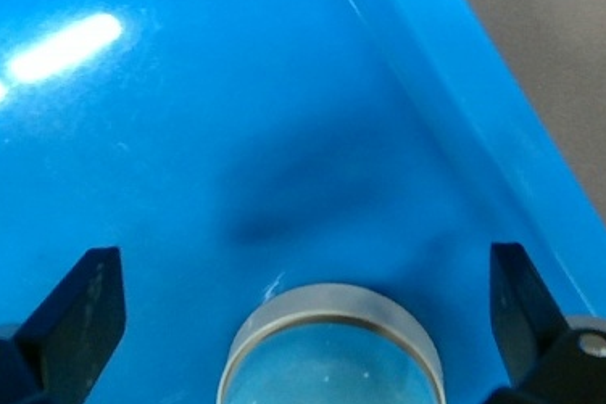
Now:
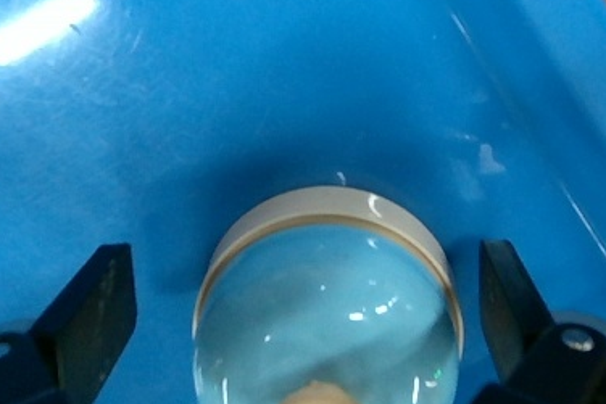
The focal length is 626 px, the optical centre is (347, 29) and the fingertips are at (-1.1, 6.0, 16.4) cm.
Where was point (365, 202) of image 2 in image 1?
[362, 300]
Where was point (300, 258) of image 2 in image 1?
[311, 353]
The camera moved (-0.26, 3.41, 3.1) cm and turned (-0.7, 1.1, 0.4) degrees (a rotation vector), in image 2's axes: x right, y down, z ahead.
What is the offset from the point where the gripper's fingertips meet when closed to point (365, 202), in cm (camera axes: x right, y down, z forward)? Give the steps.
In image 1: (362, 300)
Lens distortion: small
Corrected for the turn = (362, 300) rotated by (0.7, -1.1, -0.4) degrees = (352, 291)
Shift in y = 291 − 202 = 89 px
Pixels from centre = 291 − 29 = 262 px
Depth = (focal length × move down − pixels from centre × move ahead) ÷ shift = (626 × 3.41 − 262 × 3.1) ÷ 89 = (2134.66 − 812.2) ÷ 89 = 1322.46 ÷ 89 = 14.9 cm
Right of the camera = (x − centre x) × depth ÷ focal length = (365 − 347) × 14.9 ÷ 626 = 0.4 cm
Down from the camera = (y − centre y) × depth ÷ focal length = (202 − 29) × 14.9 ÷ 626 = 4.1 cm
From the fingertips = (right, down, depth) − fingertips = (0.4, 4.1, 14.9) − (-1.1, 6.0, 16.4) = (1.5, -1.9, -1.5) cm
Between the fingers? no
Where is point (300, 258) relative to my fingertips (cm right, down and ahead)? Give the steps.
In image 1: (311, 353)
Lens distortion: small
Corrected for the turn = (311, 353) rotated by (0.7, -1.1, -0.4) degrees = (301, 344)
Shift in y = 344 − 258 = 86 px
Pixels from centre = 344 − 29 = 315 px
Depth = (focal length × move down − pixels from centre × move ahead) ÷ shift = (626 × 3.41 − 315 × 3.1) ÷ 86 = (2134.66 − 976.5) ÷ 86 = 1158.16 ÷ 86 = 13.5 cm
Right of the camera = (x − centre x) × depth ÷ focal length = (300 − 347) × 13.5 ÷ 626 = -1.0 cm
Down from the camera = (y − centre y) × depth ÷ focal length = (258 − 29) × 13.5 ÷ 626 = 4.9 cm
From the fingertips = (right, down, depth) − fingertips = (-1.0, 4.9, 13.5) − (-1.1, 6.0, 16.4) = (0.1, -1.1, -2.9) cm
Between the fingers? maybe
